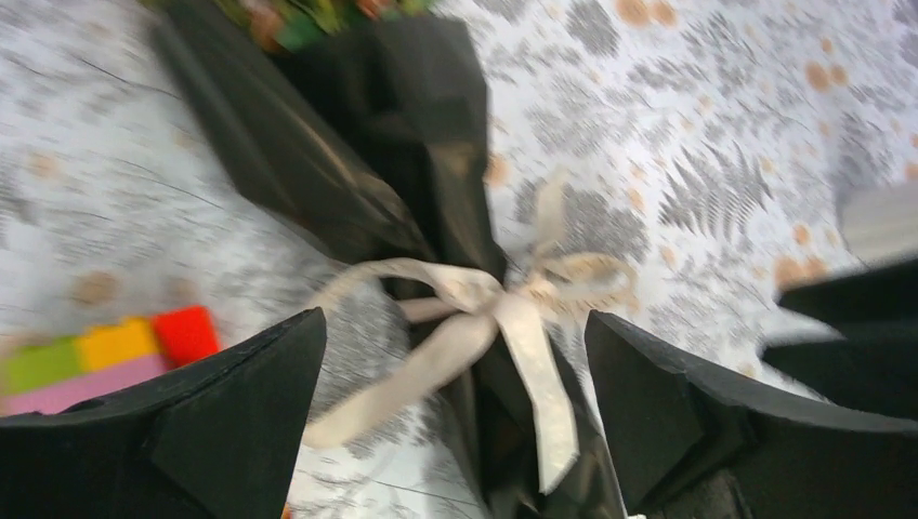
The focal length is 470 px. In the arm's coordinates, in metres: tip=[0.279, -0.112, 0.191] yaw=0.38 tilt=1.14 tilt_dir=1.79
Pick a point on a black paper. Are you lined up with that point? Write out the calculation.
Black paper: pixel (390, 78)
Where the gripper would land if lowered straight down: (366, 350)
Error right in the picture ≈ -0.011 m, after correcting for the viewing angle (in raw pixels, the point is right of the landing spot)
Error up in the picture ≈ 0.135 m
Picture right, in the arm's axes = (cos(yaw), sin(yaw)) = (cos(0.38), sin(0.38)) = (0.929, 0.371)
Picture up, in the arm's axes = (-sin(yaw), cos(yaw)) = (-0.371, 0.929)
Move = error right × picture right + error up × picture up = -0.011 × (0.929, 0.371) + 0.135 × (-0.371, 0.929) = (-0.060, 0.121) m
New position = tip + move = (0.279, -0.112) + (-0.060, 0.121) = (0.219, 0.009) m
Distance to move = √((-0.060)² + 0.121²) = 0.135 m
Lined up (within 0.02 m)? 0.135 ≥ 0.02, so no
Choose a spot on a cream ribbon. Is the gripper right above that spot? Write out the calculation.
Cream ribbon: pixel (511, 310)
Where the gripper would land if lowered straight down: (366, 350)
Error right in the picture ≈ 0.062 m
Error up in the picture ≈ 0.018 m
Picture right, in the arm's axes = (cos(yaw), sin(yaw)) = (cos(0.38), sin(0.38)) = (0.929, 0.371)
Picture up, in the arm's axes = (-sin(yaw), cos(yaw)) = (-0.371, 0.929)
Move = error right × picture right + error up × picture up = 0.062 × (0.929, 0.371) + 0.018 × (-0.371, 0.929) = (0.051, 0.040) m
New position = tip + move = (0.279, -0.112) + (0.051, 0.040) = (0.330, -0.072) m
Distance to move = √(0.051² + 0.040²) = 0.065 m
Lined up (within 0.02 m)? 0.065 ≥ 0.02, so no
